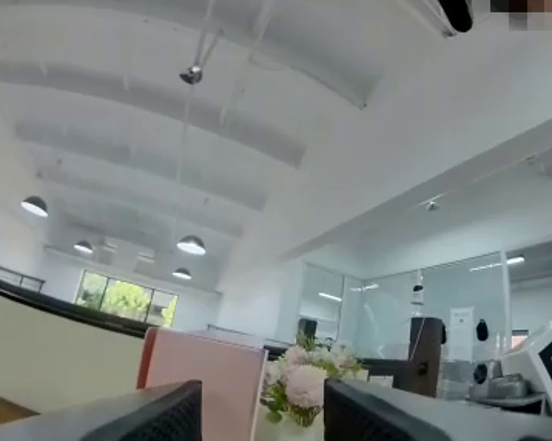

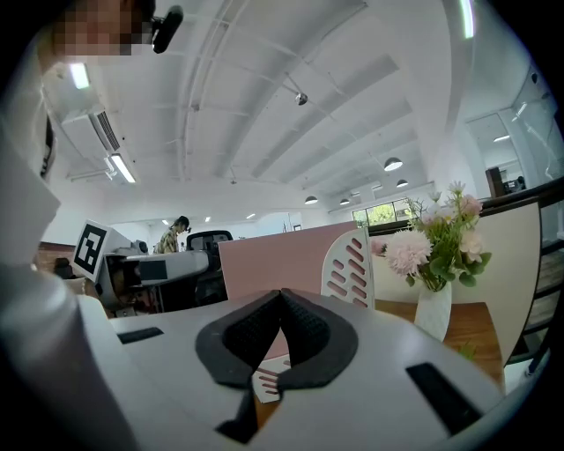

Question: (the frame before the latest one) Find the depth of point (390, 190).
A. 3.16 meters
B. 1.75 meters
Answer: B. 1.75 meters

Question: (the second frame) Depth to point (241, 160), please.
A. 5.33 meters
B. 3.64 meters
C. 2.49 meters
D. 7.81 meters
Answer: B. 3.64 meters

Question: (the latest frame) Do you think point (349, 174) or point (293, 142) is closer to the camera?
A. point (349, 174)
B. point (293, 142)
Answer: B. point (293, 142)

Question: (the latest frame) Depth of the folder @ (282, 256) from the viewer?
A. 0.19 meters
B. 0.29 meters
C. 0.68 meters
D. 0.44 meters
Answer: A. 0.19 meters

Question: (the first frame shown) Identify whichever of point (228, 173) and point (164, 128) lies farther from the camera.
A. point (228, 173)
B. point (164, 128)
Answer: A. point (228, 173)

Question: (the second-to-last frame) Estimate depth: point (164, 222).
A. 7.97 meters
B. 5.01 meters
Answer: B. 5.01 meters

